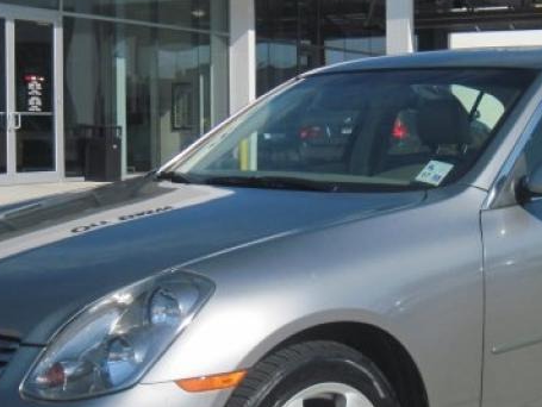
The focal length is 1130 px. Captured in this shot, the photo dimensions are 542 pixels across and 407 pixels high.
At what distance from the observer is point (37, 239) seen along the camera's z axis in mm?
3529

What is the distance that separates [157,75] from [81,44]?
2461 millimetres

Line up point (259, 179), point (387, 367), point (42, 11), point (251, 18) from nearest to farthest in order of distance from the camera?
point (387, 367) < point (259, 179) < point (42, 11) < point (251, 18)

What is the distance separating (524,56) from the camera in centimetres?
425

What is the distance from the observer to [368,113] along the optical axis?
4.34 meters

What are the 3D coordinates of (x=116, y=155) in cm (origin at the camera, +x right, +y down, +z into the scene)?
(-267, -83, 1973)

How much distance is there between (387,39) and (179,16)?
4182mm

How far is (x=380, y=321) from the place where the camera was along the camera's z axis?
10.4 feet

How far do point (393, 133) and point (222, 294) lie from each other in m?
1.46

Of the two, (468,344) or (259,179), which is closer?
(468,344)

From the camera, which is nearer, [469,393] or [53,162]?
[469,393]

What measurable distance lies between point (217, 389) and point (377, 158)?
149 cm

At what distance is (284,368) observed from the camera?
298cm

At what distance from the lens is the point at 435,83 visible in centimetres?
426

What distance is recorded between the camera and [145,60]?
2157cm

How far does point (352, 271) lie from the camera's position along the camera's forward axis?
3168 mm

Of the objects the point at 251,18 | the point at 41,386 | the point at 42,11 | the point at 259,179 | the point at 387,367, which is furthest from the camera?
the point at 251,18

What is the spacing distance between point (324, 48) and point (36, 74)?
872cm

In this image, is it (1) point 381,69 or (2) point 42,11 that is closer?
(1) point 381,69

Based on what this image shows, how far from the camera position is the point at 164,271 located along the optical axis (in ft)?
9.86

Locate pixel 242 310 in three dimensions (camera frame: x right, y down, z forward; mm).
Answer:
(-73, 275, 2925)

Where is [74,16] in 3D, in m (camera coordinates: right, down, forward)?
(-3.37, -3.22, 19.65)

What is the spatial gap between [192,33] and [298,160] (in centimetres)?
1921
